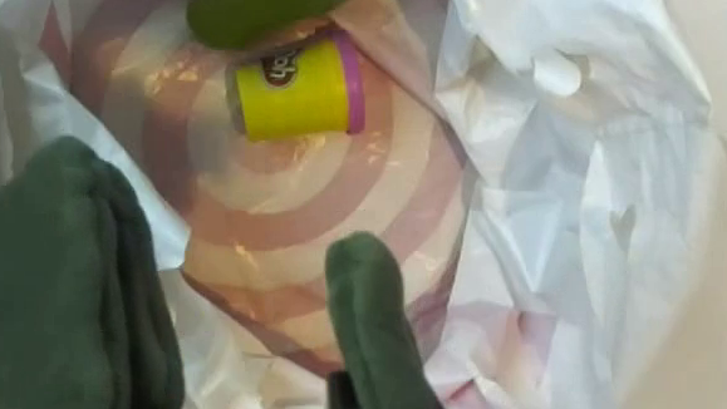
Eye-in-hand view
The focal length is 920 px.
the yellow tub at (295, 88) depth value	43.2 cm
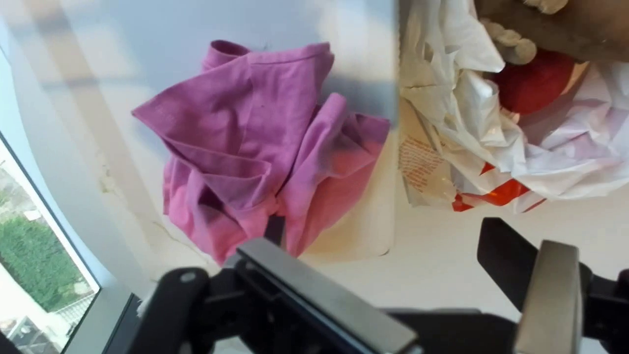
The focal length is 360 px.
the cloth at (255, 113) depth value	24.5 cm
